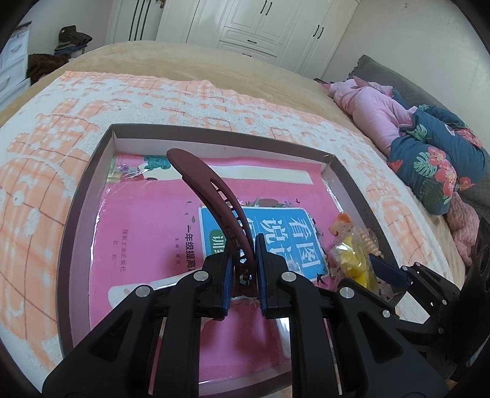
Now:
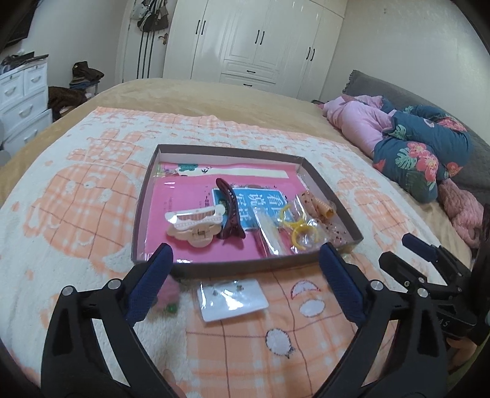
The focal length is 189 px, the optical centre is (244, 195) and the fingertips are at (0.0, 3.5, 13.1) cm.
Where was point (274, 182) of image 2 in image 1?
[295, 193]
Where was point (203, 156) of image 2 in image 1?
[187, 143]
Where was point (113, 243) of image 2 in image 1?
[48, 318]
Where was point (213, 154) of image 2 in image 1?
[202, 142]
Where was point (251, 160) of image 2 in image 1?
[260, 154]
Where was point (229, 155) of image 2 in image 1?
[228, 145]
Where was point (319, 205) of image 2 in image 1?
[362, 242]
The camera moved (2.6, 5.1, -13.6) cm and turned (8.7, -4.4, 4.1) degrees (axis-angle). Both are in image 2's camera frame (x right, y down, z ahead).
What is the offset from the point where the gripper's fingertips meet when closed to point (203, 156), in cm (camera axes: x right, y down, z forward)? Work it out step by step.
Match in image 1: (187, 143)
Lens distortion: small
Without the rotation = (187, 143) rotated by (-8.7, 4.4, -4.1) degrees = (201, 177)
Parallax in y = 177 - 156 = 21 px
Pixels from centre = 177 - 195 = -18 px
Depth = (focal length × move down - pixels from centre × move ahead) / parallax = (189 × 5.1 - (-18) × (-13.6)) / 21 = (963.9 - 244.8) / 21 = 719.1 / 21 = 34.2 cm
Right of the camera ≈ -7.6 cm
Down from the camera ≈ -7.2 cm
From the fingertips = (right, down, depth) - fingertips = (-7.6, -7.2, 34.2) - (0.0, 3.5, 13.1) = (-7.6, -10.7, 21.1) cm
Between the fingers? no
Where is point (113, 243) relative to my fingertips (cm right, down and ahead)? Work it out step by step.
Match in image 1: (48, 318)
Lens distortion: too large to triangulate
Depth by eye ≈ 18.3 cm
Right of the camera ≈ -15.9 cm
Down from the camera ≈ 5.9 cm
From the fingertips = (right, down, depth) - fingertips = (-15.9, 5.9, 18.3) - (0.0, 3.5, 13.1) = (-15.9, 2.4, 5.2) cm
Between the fingers? no
